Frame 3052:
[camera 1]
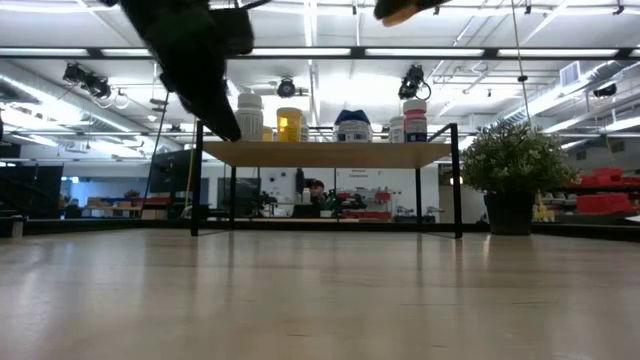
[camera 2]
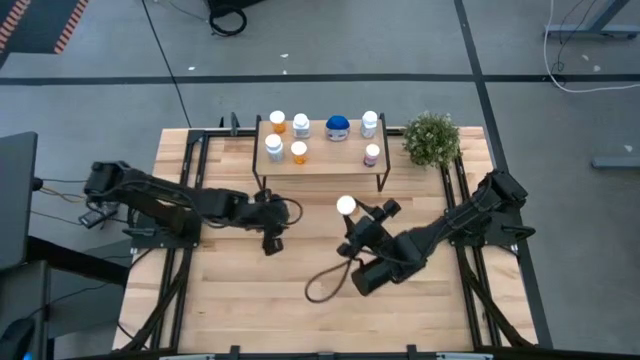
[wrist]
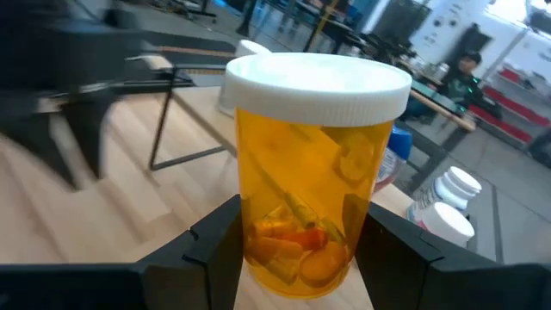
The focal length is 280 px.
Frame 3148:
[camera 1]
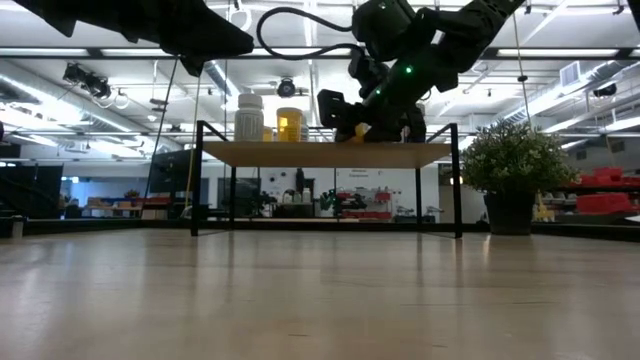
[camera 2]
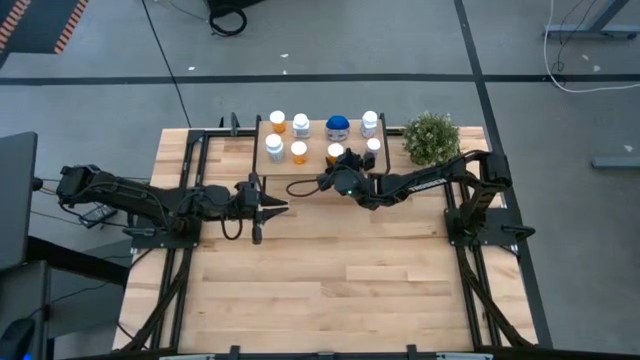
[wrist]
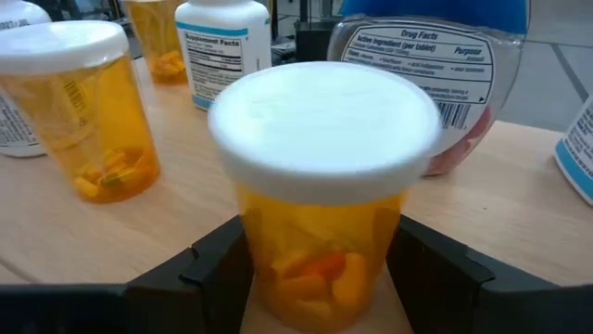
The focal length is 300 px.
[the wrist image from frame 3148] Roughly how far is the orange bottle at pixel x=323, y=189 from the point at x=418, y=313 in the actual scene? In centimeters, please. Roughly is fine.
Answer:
My estimate is 6 cm.
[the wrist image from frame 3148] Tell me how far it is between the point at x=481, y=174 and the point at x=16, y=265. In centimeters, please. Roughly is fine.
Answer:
Approximately 20 cm.
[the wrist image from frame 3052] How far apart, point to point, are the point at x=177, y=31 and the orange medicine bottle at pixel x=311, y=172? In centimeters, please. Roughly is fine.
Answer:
Estimated: 398 cm.
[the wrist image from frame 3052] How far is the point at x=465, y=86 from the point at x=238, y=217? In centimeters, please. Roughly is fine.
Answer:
Around 291 cm.
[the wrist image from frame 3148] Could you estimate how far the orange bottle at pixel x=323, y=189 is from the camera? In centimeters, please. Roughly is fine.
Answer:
It's 5 cm away.
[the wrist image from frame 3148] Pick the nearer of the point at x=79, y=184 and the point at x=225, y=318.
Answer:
The point at x=225, y=318 sits closer.
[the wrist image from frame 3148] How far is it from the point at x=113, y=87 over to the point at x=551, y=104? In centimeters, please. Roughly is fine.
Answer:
About 286 cm, straight-line.
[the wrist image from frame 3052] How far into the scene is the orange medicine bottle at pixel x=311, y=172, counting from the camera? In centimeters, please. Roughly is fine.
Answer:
The depth is 7 cm.
